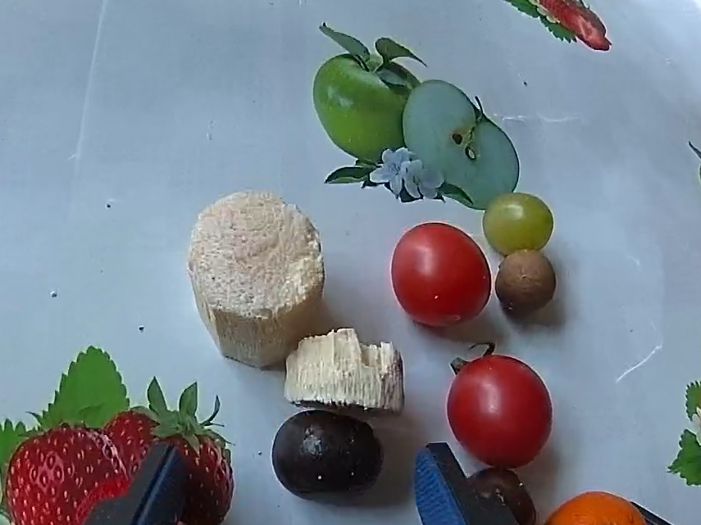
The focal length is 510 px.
The black round fruit @ (326, 452) is the target; the vertical direction the brown nut-like fruit @ (525, 280) needs to travel in the image is down.
Moving the black round fruit @ (326, 452) over to the green grape @ (519, 221) requires a horizontal shift in the frame to the right.
Left/right direction to push the brown nut-like fruit @ (525, 280) to the black round fruit @ (326, 452): left.
The way the black round fruit @ (326, 452) must go, vertically in the frame, to land at the green grape @ (519, 221) is up.
